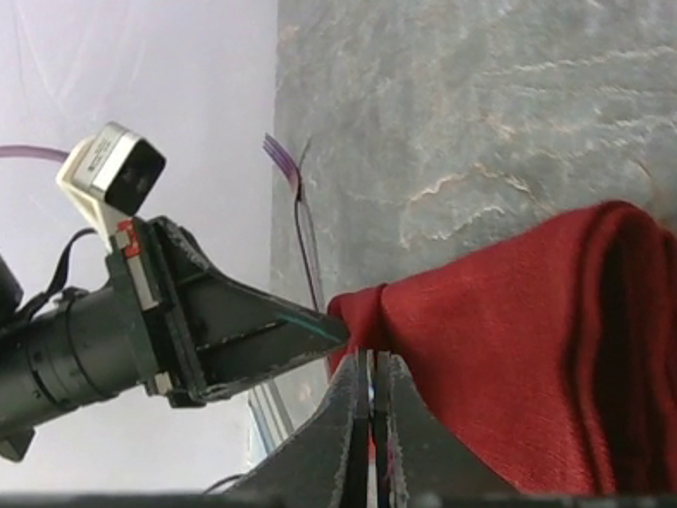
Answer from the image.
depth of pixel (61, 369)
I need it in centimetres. About 35.6 cm from the camera.
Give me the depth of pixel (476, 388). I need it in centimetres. I'd say 22.6 cm.
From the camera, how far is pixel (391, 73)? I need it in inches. Maybe 13.3 in.
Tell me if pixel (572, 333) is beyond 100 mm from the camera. yes
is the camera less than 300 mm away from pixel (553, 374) yes
